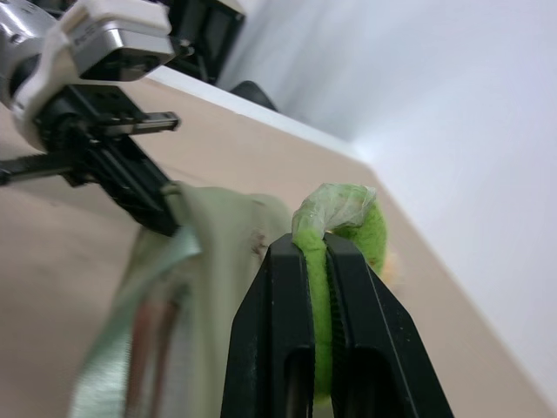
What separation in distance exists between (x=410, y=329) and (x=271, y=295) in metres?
0.03

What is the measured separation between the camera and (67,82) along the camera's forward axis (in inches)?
7.62

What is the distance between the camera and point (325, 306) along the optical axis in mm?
70

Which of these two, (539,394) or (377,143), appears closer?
(539,394)

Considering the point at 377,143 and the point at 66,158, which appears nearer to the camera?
the point at 66,158

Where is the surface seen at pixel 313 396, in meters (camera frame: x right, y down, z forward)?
(0.008, 0.036, 0.065)

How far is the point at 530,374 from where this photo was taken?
0.49 m

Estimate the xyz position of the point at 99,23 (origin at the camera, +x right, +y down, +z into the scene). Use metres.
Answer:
(-0.083, -0.088, 0.162)

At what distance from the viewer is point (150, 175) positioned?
0.21 meters

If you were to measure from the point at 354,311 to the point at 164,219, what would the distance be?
0.15 metres

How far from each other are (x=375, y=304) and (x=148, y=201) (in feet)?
0.53

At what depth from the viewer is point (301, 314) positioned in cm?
6.2

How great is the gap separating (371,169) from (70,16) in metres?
0.73

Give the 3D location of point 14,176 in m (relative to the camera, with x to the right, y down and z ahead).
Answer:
(-0.130, -0.016, 0.170)

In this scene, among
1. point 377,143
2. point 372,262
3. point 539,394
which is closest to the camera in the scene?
point 372,262

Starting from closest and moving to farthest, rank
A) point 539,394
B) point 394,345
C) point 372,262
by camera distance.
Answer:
point 394,345 < point 372,262 < point 539,394

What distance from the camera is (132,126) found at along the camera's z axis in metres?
0.21

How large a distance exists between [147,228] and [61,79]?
0.315ft

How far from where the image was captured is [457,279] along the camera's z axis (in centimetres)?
60.5

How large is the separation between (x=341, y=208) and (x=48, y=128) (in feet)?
0.62

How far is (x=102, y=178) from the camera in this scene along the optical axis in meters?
0.20

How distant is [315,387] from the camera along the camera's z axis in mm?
65

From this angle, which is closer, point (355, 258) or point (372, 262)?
point (355, 258)
